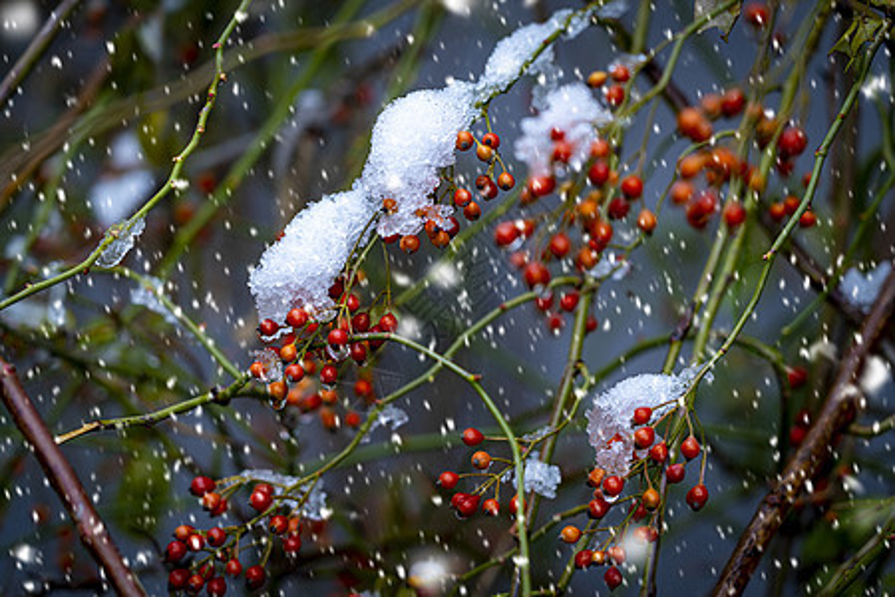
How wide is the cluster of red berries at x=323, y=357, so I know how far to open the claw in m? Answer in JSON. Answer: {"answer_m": 0.042}
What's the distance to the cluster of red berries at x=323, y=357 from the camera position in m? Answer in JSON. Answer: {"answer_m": 0.453}
